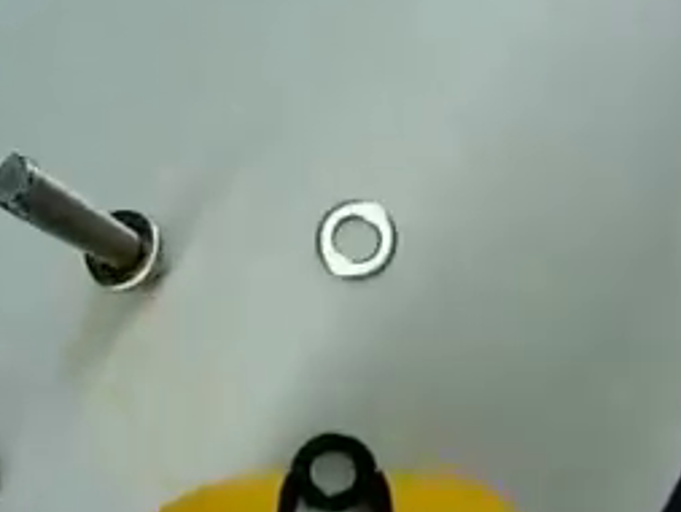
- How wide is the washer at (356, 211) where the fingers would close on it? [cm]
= 1.9
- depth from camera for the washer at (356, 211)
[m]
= 0.143
